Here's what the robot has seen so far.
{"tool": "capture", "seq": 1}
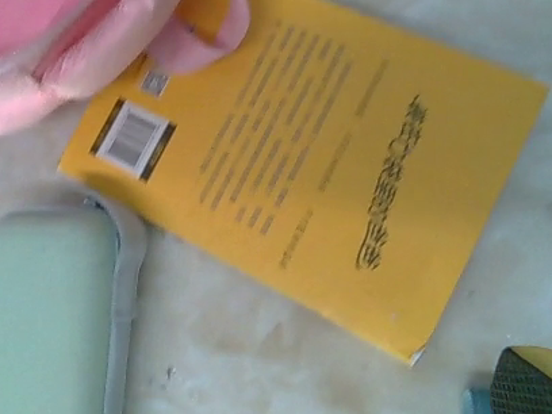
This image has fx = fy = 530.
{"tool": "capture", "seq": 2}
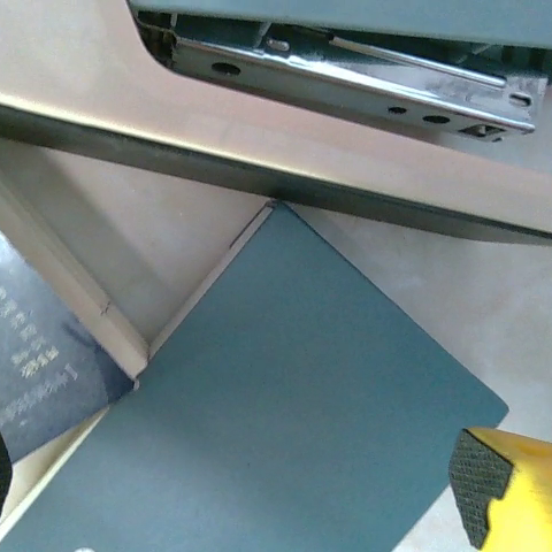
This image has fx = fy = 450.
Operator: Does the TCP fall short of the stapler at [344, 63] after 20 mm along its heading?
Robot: yes
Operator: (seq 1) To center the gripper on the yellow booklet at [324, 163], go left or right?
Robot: Pretty sure it's right.
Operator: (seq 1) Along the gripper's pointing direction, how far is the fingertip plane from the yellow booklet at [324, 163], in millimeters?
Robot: About 169 mm, forward only.
